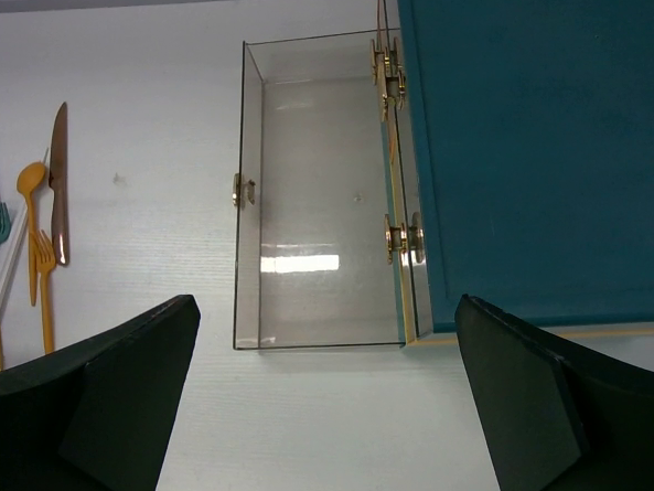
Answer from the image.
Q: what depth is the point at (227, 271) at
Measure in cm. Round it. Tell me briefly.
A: Close to 47 cm.
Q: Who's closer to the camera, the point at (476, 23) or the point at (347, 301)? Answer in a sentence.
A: The point at (476, 23) is the nearer one.
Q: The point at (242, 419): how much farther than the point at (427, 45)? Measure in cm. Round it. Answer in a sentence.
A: The point at (242, 419) is 17 cm farther back.
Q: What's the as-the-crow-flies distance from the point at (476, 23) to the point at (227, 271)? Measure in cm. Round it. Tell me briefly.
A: Just about 33 cm.
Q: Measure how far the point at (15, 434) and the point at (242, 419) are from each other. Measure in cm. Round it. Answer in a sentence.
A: It comes to 39 cm.
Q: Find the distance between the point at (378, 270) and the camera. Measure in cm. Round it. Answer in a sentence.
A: It's about 45 cm away.
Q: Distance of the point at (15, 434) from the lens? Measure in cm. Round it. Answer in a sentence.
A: It's roughly 6 cm from the lens.
